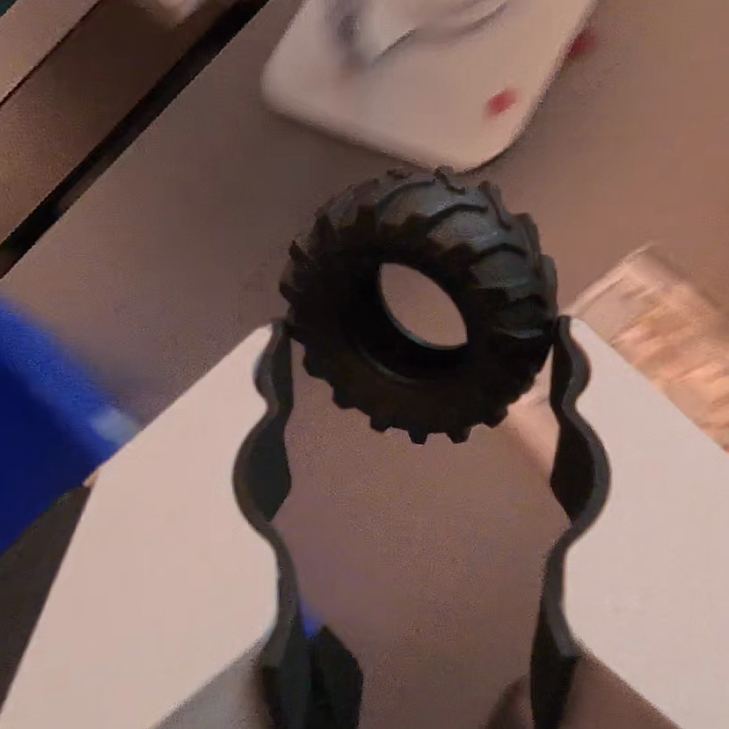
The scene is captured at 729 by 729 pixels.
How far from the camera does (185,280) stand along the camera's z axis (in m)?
0.432

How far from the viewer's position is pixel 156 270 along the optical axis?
0.441 metres

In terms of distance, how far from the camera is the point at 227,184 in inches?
17.44

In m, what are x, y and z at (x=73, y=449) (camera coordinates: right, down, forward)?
(-0.165, 0.051, 0.419)

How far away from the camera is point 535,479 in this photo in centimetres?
32.9

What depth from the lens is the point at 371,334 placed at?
0.155 meters

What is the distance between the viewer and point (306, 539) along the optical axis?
0.358m

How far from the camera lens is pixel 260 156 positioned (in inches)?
17.36

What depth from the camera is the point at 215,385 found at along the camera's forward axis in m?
0.114

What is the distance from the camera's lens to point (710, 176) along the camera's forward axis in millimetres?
345
